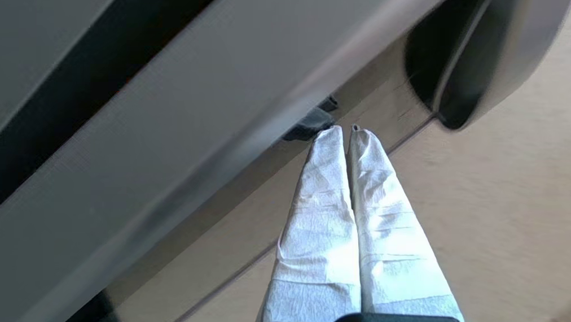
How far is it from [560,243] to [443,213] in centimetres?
10.1

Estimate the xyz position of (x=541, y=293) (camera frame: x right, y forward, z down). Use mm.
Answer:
(225, 302, 117)

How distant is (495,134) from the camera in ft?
1.059

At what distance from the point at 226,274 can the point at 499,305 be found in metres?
0.262

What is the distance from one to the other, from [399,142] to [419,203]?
0.061 meters

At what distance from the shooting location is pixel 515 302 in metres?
0.307

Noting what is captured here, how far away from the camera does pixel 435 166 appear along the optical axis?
33.5cm

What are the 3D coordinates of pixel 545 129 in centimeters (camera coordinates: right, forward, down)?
(23.6, 31.1, -2.8)

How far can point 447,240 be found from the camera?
327mm

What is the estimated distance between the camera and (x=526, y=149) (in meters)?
0.315

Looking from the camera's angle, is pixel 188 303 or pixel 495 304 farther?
pixel 188 303

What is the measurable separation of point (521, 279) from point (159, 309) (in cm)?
35.4

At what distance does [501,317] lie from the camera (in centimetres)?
30.9

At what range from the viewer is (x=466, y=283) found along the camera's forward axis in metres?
0.320

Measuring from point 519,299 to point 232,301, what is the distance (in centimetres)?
27.3

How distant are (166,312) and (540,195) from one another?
0.385 meters

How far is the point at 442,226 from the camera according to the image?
32.9 cm

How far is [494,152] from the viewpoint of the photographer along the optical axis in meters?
0.322

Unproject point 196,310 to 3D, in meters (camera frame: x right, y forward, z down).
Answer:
(-0.093, 0.389, 0.157)
